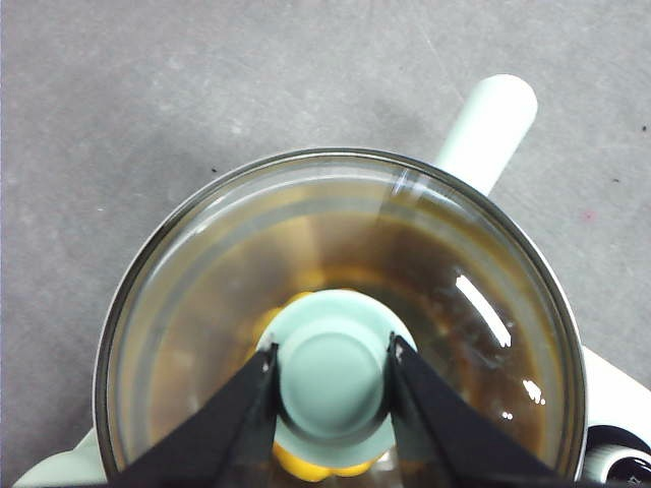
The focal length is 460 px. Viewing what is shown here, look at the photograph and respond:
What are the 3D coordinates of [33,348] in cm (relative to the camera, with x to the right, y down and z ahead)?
(-20.0, 6.9, 31.0)

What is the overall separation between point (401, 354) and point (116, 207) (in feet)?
0.973

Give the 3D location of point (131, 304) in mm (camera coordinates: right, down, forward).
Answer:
(-69, 21, 159)

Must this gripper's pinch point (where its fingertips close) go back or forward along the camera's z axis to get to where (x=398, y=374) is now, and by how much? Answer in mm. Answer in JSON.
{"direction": "back", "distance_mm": 20}

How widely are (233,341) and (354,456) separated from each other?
71 mm

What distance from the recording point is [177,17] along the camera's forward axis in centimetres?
40.1

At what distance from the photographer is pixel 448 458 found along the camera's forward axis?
0.242 ft

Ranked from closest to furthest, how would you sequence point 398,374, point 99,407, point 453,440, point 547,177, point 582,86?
point 453,440 < point 398,374 < point 99,407 < point 547,177 < point 582,86

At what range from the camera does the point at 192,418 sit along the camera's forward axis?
0.277ft

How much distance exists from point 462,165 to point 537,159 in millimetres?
169

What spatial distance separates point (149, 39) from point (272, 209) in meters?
0.306

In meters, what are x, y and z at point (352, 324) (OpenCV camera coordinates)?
(0.005, 0.020, 0.113)

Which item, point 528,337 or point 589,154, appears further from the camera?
point 589,154

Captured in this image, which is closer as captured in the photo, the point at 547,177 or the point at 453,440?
the point at 453,440

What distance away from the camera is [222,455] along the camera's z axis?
7.6 cm

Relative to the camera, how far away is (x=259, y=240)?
17.2 cm

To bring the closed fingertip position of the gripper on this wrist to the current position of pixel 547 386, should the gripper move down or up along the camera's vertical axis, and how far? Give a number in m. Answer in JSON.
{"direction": "down", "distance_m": 0.019}

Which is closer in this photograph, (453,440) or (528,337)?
(453,440)

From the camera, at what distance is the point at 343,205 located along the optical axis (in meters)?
0.174

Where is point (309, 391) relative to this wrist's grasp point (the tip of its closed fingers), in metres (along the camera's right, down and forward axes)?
(-0.006, 0.005, -0.016)

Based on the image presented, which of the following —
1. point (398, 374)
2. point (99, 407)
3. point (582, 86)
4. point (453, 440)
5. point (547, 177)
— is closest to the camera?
point (453, 440)

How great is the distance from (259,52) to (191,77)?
60 mm

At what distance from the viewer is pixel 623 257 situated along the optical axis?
315 millimetres

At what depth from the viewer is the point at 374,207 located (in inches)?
6.83

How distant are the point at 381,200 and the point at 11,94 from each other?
0.369 metres

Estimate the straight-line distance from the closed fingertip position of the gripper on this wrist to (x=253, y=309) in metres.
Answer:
0.057

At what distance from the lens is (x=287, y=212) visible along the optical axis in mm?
173
